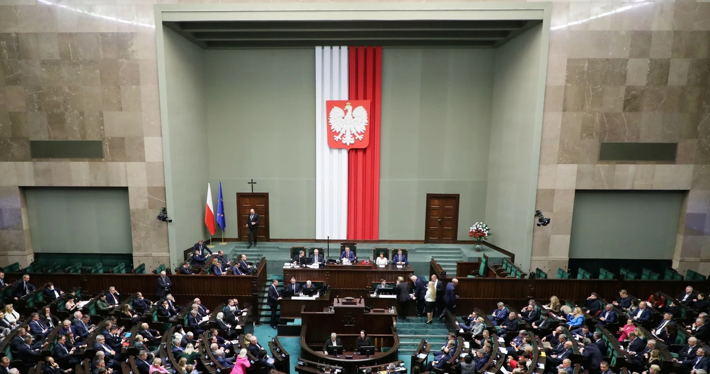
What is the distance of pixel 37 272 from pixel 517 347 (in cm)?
1262

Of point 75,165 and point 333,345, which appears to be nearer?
point 333,345

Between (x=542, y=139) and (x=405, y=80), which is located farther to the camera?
(x=405, y=80)

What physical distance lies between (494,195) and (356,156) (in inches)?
206

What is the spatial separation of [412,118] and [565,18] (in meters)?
5.62

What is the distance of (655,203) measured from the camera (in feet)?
41.1

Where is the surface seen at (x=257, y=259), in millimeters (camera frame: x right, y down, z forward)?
(-3289, 2446, 13328)

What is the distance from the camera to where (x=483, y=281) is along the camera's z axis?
34.6 ft

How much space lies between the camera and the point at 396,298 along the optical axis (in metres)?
10.3

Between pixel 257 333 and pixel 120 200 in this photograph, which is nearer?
pixel 257 333

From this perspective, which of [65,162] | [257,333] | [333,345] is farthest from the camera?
[65,162]

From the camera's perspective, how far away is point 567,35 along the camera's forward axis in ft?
37.3

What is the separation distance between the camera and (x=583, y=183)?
12.1 meters

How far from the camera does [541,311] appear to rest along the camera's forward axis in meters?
9.43

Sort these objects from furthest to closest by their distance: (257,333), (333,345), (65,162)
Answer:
(65,162)
(257,333)
(333,345)

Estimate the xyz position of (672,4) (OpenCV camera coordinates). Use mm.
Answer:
(9010, -5195, 11211)

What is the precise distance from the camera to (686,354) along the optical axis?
24.4 ft

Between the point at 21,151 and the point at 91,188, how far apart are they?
2.19m

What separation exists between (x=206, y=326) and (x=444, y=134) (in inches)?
401

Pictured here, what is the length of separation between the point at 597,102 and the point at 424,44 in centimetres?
592

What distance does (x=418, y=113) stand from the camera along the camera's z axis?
14.6 meters

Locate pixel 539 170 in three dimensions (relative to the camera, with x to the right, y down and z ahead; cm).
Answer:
(560, -51, 1195)

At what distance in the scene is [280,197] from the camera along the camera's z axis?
15109 millimetres
